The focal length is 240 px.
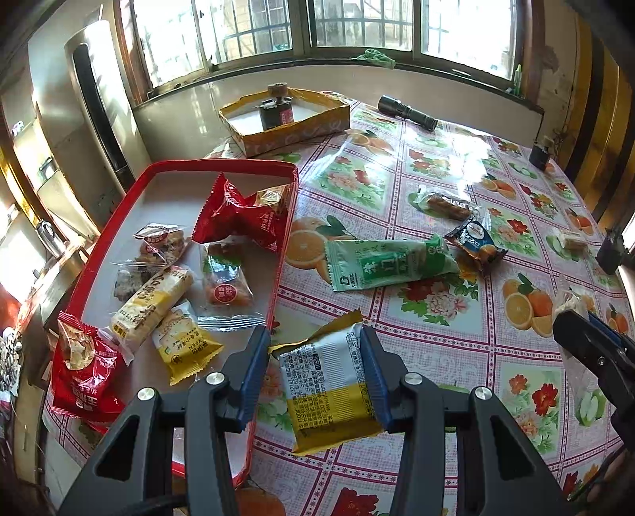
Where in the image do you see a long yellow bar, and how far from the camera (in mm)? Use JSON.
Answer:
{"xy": [152, 303], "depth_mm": 153}

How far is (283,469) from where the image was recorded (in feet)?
0.424

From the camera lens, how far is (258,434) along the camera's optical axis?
5.69 inches

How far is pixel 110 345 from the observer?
127 millimetres

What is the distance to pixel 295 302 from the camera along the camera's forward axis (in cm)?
20.1

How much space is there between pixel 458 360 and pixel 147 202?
0.365m

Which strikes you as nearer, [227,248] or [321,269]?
[227,248]

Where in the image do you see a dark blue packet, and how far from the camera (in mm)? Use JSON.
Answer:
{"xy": [476, 242], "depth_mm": 225}

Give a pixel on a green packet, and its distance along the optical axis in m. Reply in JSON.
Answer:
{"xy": [391, 260], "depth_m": 0.215}

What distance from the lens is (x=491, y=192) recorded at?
0.310 meters

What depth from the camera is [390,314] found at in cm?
20.5

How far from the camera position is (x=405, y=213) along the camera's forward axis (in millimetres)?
281

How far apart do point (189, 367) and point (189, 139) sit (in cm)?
181.5

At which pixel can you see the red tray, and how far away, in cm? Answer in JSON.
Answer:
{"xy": [284, 222], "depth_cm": 20.8}

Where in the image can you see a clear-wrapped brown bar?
(444,204)

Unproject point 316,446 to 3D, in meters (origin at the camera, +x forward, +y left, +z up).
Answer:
(0.090, -0.001, -0.081)

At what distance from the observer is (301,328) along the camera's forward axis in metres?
0.191

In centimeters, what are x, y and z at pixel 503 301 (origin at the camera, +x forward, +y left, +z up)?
(19.9, -19.8, -3.5)

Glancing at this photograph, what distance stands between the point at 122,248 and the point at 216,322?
154 mm

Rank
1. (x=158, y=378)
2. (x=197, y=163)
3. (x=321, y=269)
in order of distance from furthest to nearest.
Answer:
(x=197, y=163), (x=321, y=269), (x=158, y=378)

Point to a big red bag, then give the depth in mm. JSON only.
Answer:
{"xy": [242, 214], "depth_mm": 183}

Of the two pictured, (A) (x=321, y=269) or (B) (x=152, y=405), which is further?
(A) (x=321, y=269)

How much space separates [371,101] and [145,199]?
3.924 ft
